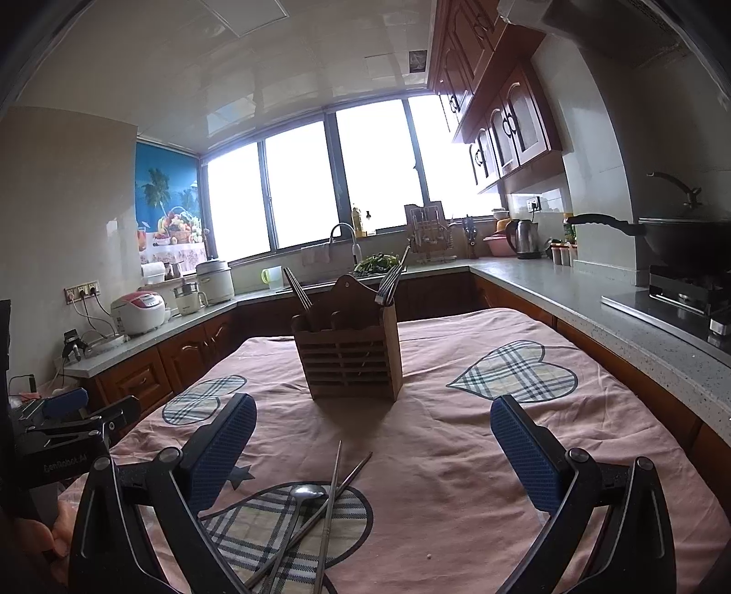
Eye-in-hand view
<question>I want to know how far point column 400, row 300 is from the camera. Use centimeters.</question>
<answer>Roughly 152.9cm.</answer>
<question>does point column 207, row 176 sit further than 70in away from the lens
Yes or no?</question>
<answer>Yes.</answer>
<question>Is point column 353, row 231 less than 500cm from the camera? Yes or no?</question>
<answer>Yes.</answer>
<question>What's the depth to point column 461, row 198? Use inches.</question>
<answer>Roughly 80.0in.</answer>
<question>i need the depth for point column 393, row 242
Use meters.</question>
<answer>Roughly 1.976m.</answer>
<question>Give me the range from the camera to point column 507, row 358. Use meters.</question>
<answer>Roughly 0.436m.</answer>
